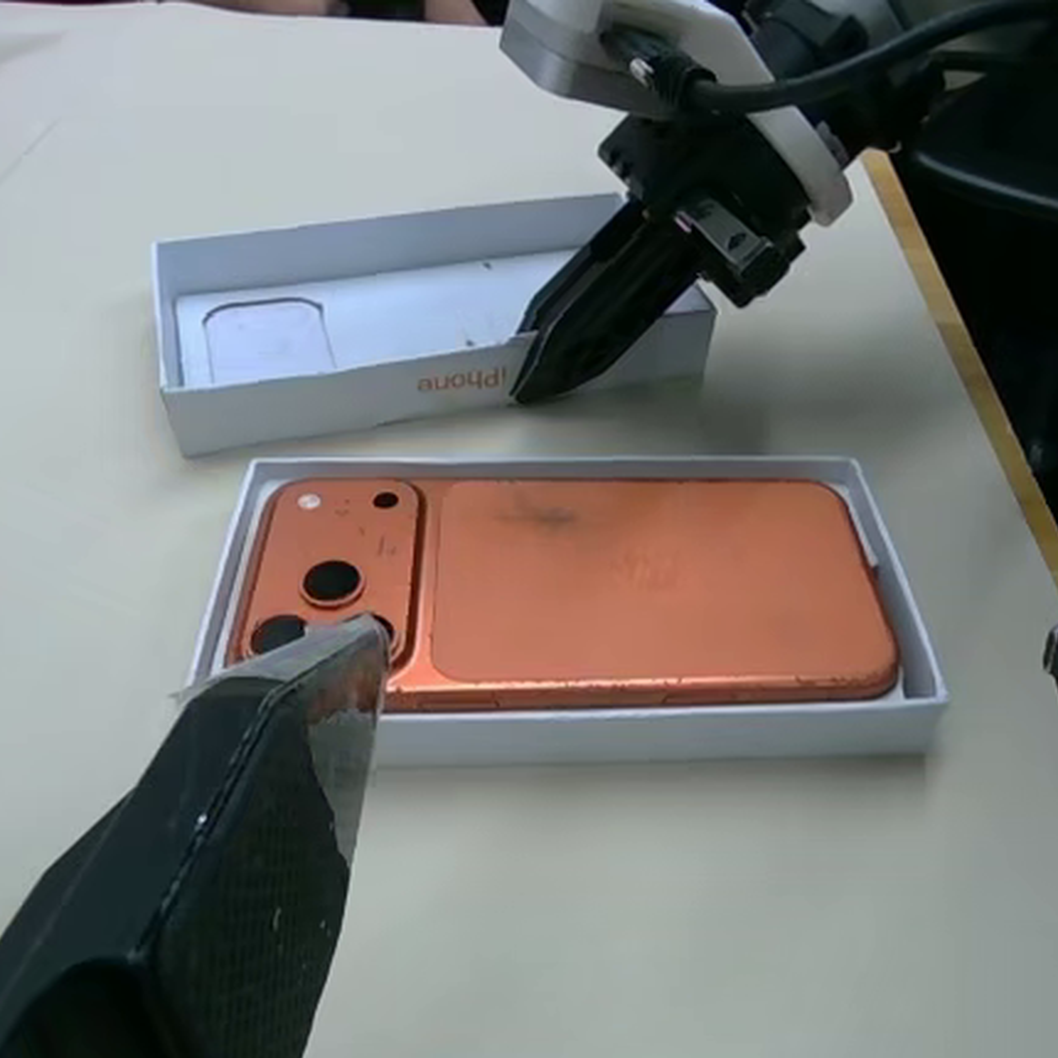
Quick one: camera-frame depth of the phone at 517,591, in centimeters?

approx. 24.3 cm

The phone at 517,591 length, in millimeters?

approx. 161 mm

